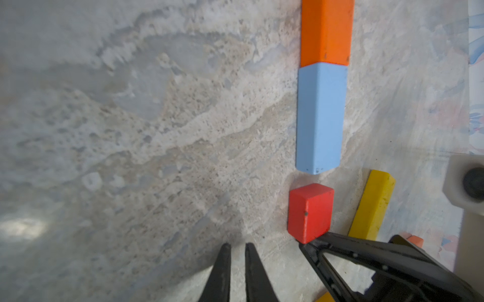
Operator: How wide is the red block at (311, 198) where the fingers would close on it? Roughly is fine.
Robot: 3 cm.
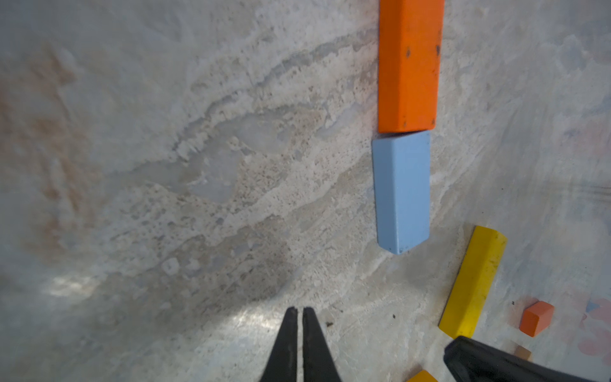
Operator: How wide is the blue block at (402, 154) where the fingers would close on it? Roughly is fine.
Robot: 3 cm.
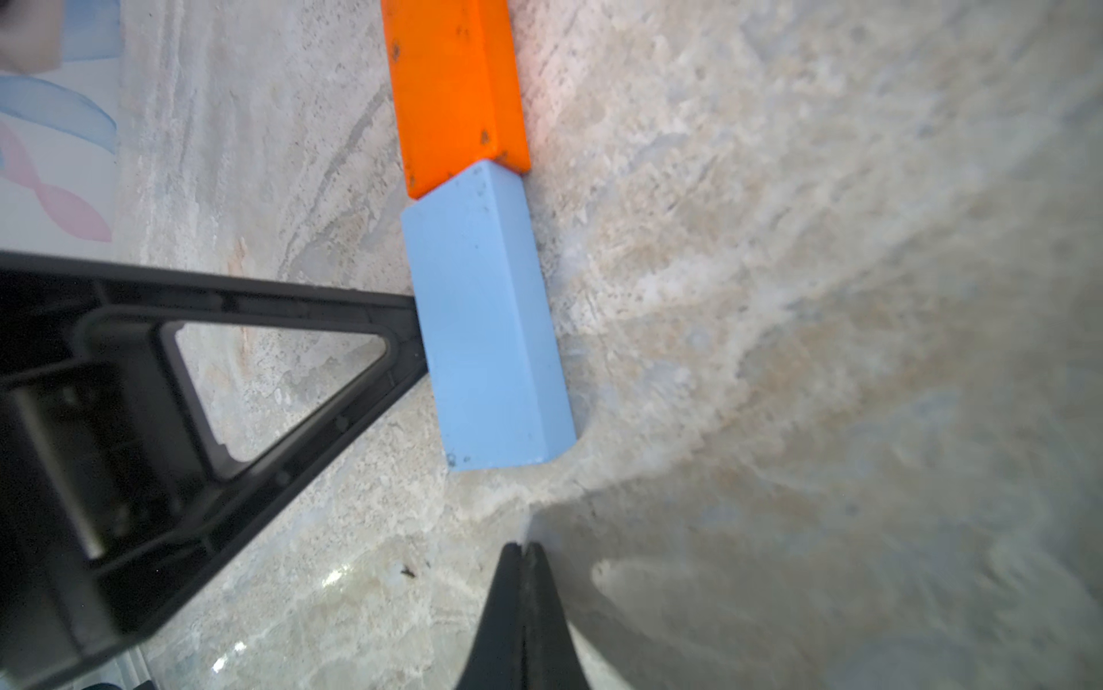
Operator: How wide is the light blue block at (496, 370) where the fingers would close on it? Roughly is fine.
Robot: 3 cm.
